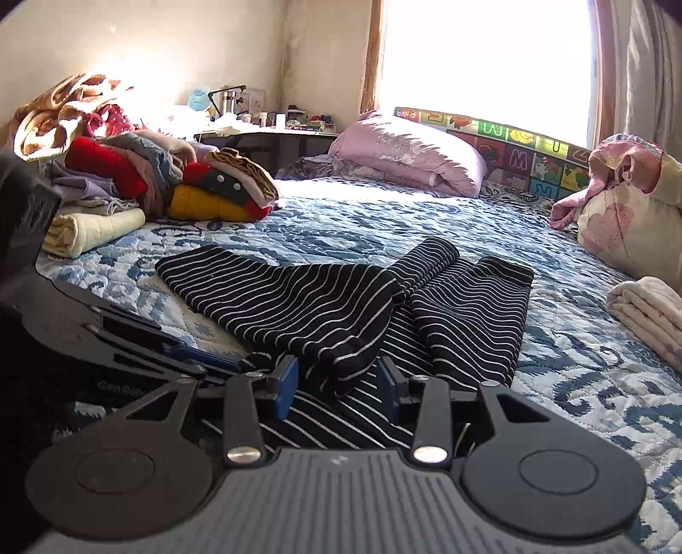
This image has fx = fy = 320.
[request] Quick one: depth of pixel column 179, row 220?
Options: 0.062m | 0.264m | 0.128m | 0.546m
[reply] 0.546m
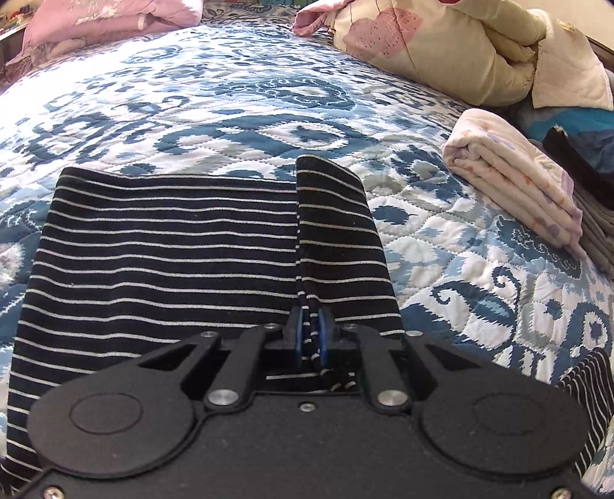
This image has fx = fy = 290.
[request] Quick one: depth of pixel column 274, row 90?
Options: 0.204m | 0.116m | 0.066m | 0.359m
[reply] 0.359m
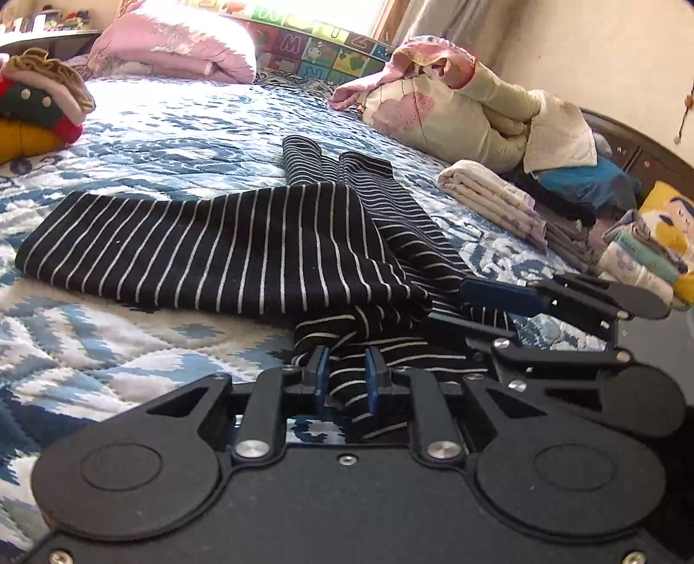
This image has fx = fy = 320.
[request] Quick one: depth of pixel column 562, row 162?
Options: 1.884m | 0.885m
[reply] 0.885m
